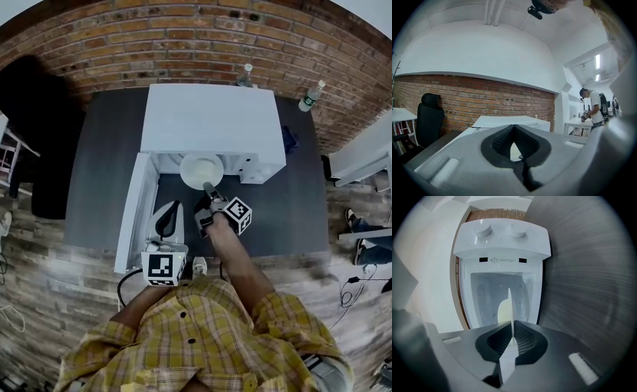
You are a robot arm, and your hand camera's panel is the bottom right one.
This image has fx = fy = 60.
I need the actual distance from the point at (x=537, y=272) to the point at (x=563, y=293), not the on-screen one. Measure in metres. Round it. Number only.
0.09
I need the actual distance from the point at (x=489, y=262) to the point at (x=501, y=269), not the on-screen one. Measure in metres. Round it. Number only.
0.04
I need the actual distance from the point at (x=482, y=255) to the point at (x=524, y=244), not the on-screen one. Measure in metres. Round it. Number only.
0.11
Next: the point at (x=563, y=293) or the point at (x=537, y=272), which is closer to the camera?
point at (x=563, y=293)
